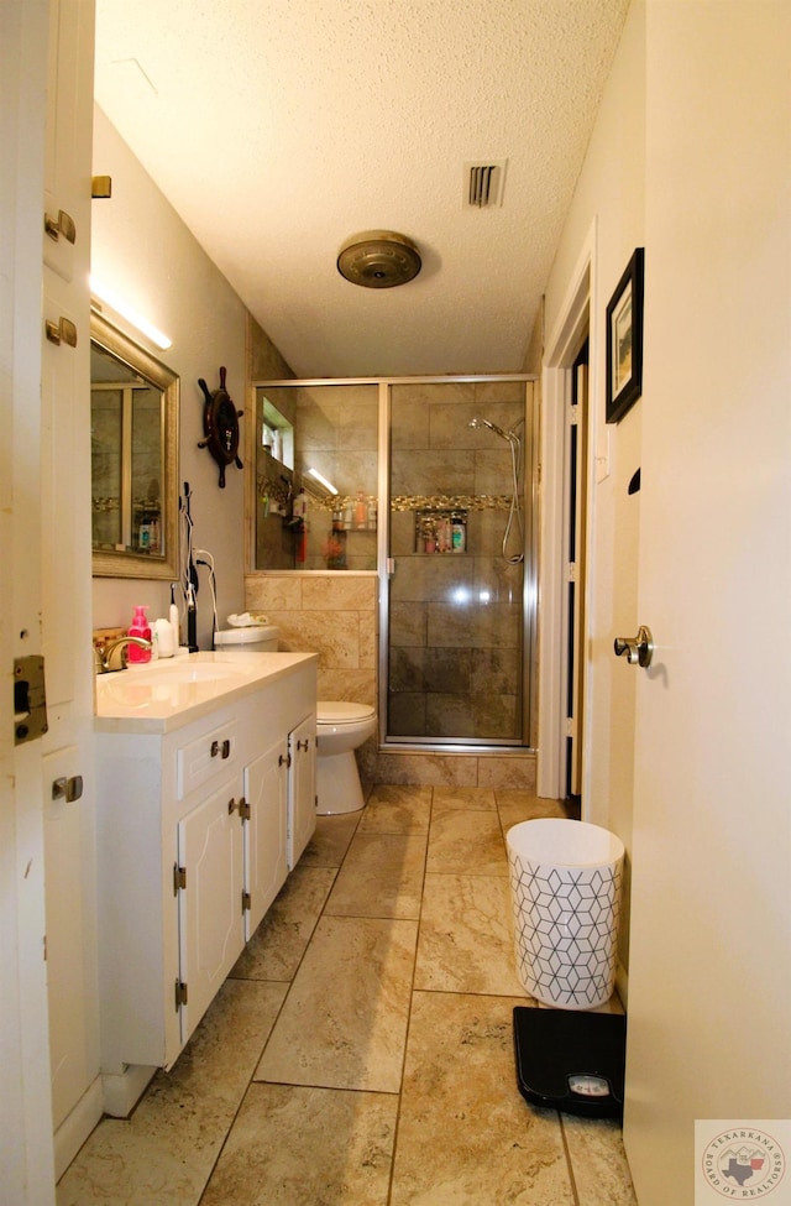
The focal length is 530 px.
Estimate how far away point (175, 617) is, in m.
1.947
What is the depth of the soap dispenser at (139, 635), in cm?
170.8
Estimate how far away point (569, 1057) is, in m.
1.116
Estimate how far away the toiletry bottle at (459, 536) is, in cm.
335.0
